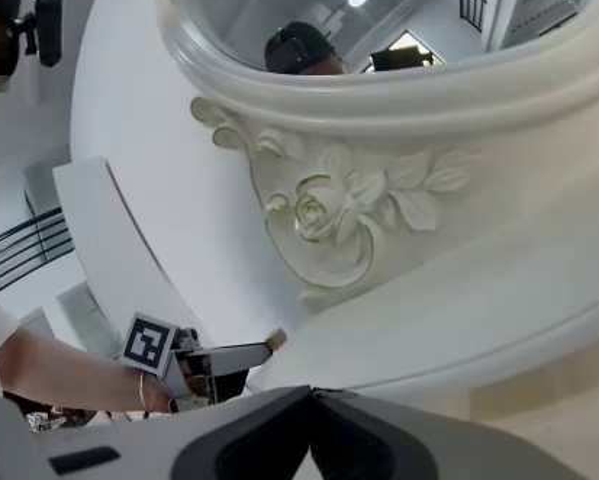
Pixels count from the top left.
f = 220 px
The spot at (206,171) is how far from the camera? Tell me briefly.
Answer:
In camera coordinates, the spot at (206,171) has a depth of 40.6cm.
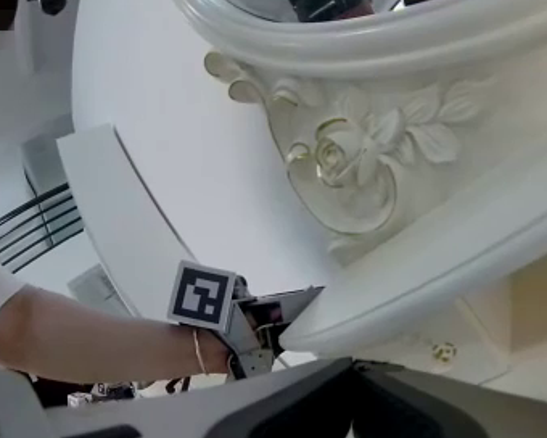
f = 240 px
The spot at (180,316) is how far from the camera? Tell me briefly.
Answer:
In camera coordinates, the spot at (180,316) has a depth of 25.5cm.
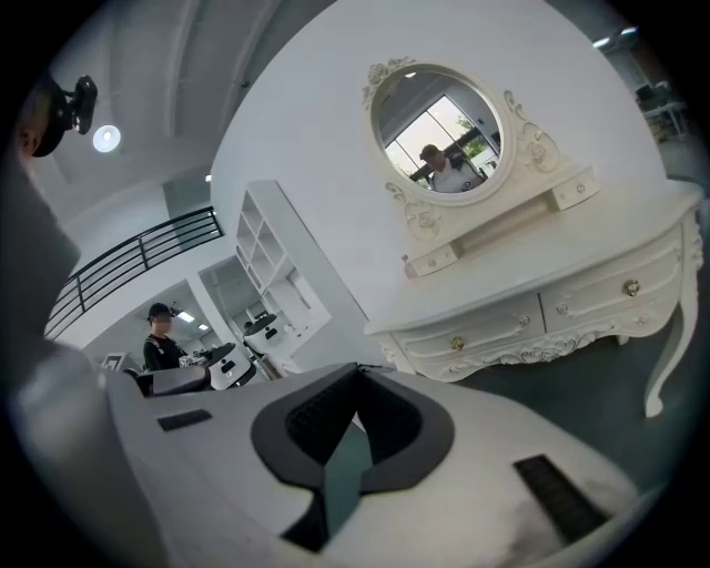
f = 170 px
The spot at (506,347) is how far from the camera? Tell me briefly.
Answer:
In camera coordinates, the spot at (506,347) has a depth of 29.9cm.
